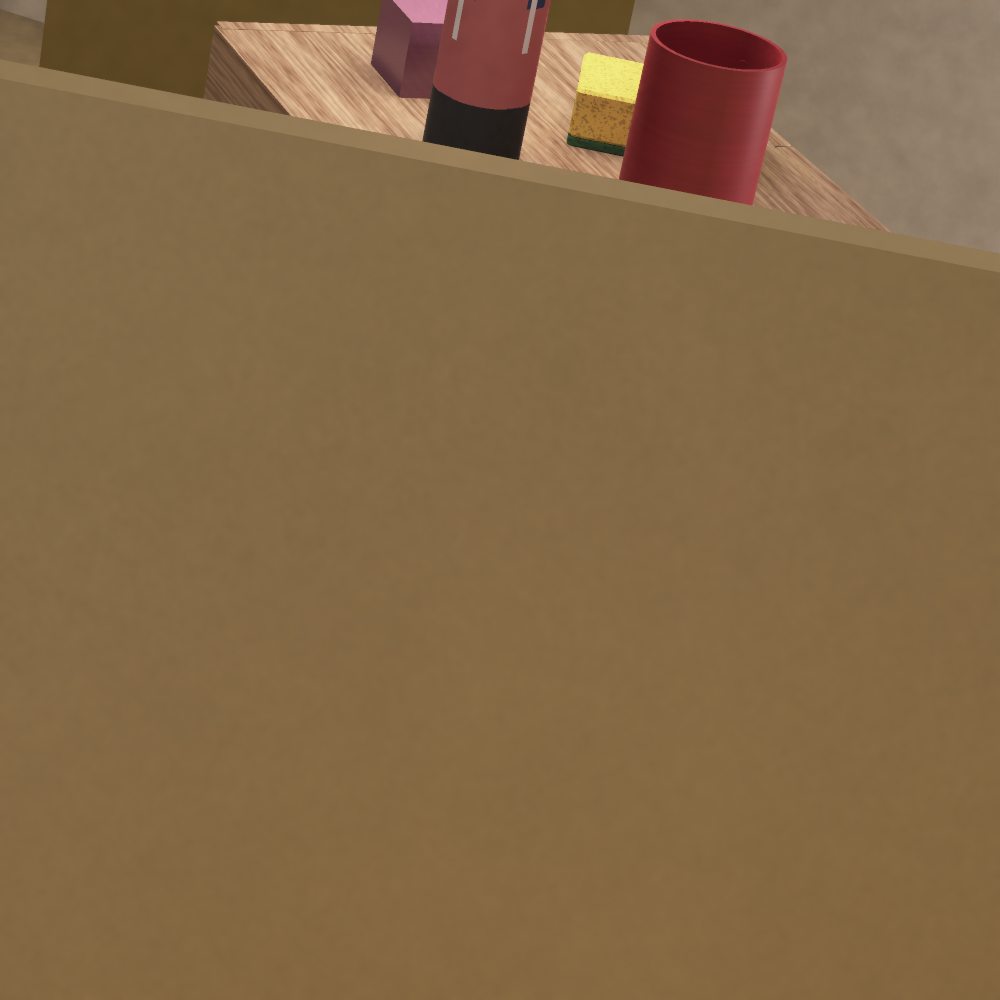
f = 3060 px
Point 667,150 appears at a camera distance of 1.8 metres.
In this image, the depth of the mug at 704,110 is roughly 1.8 metres.
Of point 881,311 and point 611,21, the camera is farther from point 611,21.
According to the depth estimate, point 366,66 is 2.0 metres from the camera.
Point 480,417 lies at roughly 1.2 metres from the camera.
